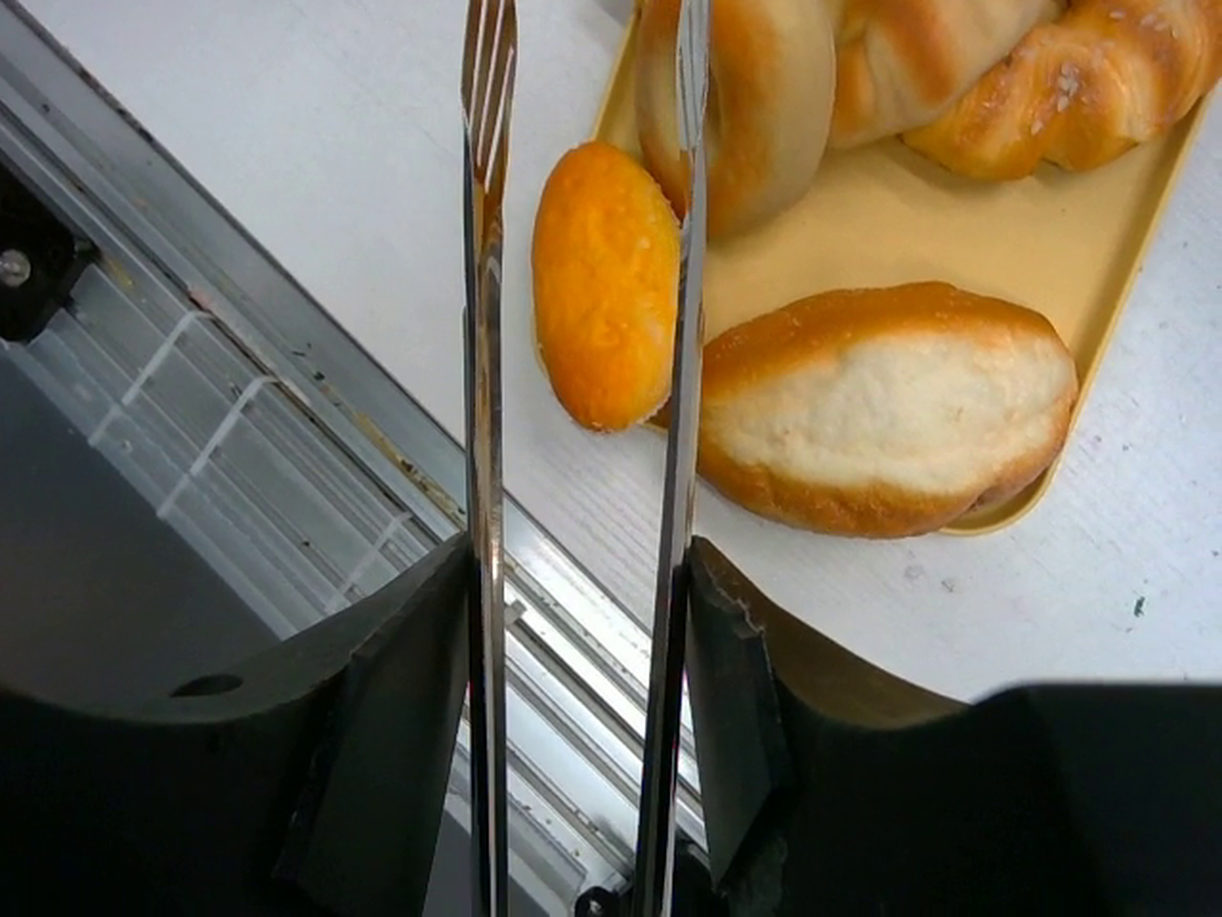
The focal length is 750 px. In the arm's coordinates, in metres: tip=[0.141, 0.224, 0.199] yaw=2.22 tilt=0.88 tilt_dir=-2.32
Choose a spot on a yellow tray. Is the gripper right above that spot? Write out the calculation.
Yellow tray: pixel (1054, 243)
Spot straight below the gripper: (679, 497)
Offset right in the picture: about 0.149 m
Offset up in the picture: about 0.105 m
Picture right, in the arm's axes = (cos(yaw), sin(yaw)) = (cos(2.22), sin(2.22)) = (-0.605, 0.797)
Picture up, in the arm's axes = (-sin(yaw), cos(yaw)) = (-0.797, -0.605)
Move = offset right * picture right + offset up * picture up = 0.149 * (-0.605, 0.797) + 0.105 * (-0.797, -0.605) = (-0.174, 0.055) m
Goal = tip + move = (0.141, 0.224) + (-0.174, 0.055) = (-0.033, 0.279) m
Distance to move = sqrt((-0.174)^2 + 0.055^2) = 0.182 m
Lined up (within 0.02 m)? 0.182 >= 0.02, so no
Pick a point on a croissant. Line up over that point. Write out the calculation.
Croissant: pixel (1096, 81)
Spot straight below the gripper: (679, 497)
Offset right in the picture: about 0.146 m
Offset up in the picture: about 0.149 m
Picture right, in the arm's axes = (cos(yaw), sin(yaw)) = (cos(2.22), sin(2.22)) = (-0.605, 0.797)
Picture up, in the arm's axes = (-sin(yaw), cos(yaw)) = (-0.797, -0.605)
Move = offset right * picture right + offset up * picture up = 0.146 * (-0.605, 0.797) + 0.149 * (-0.797, -0.605) = (-0.207, 0.026) m
Goal = tip + move = (0.141, 0.224) + (-0.207, 0.026) = (-0.066, 0.250) m
Distance to move = sqrt((-0.207)^2 + 0.026^2) = 0.209 m
Already lined up (within 0.02 m)? 0.209 >= 0.02, so no
